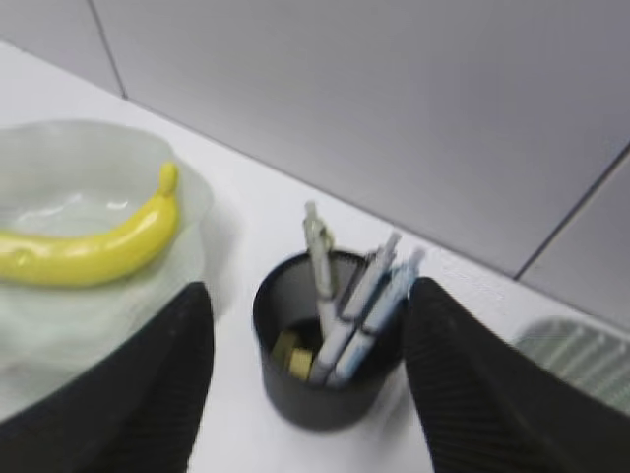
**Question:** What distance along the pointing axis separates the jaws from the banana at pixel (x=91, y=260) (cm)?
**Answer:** 17.2 cm

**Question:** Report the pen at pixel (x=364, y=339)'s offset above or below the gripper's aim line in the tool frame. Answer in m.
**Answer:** 0.086 m down

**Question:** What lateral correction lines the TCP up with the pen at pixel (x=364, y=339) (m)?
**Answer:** 0.028 m to the right

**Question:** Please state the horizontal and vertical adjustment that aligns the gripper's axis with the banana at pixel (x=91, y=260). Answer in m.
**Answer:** 0.137 m to the left; 0.078 m down

